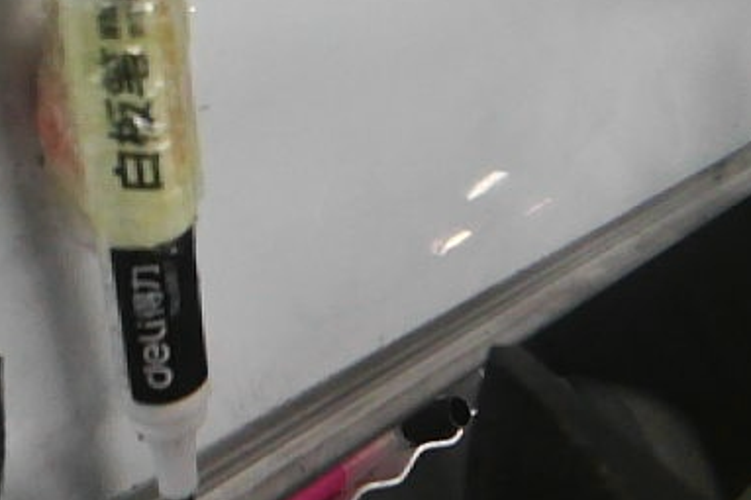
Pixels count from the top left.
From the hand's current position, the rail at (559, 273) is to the right.
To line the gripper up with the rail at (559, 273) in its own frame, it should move 0.093 metres right and 0.064 metres down.
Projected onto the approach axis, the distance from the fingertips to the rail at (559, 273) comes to 0.151 metres.
